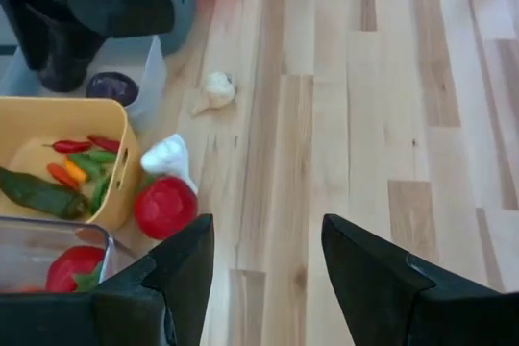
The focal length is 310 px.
<question>Viewing the camera frame correctly, on which side of the gripper is the purple ball near (112,87), right or left?</question>
<answer>left</answer>
<question>Suppose the image is mirrored across its vertical midline. Is the purple ball near (112,87) then right or left of centre?</question>
<answer>right</answer>
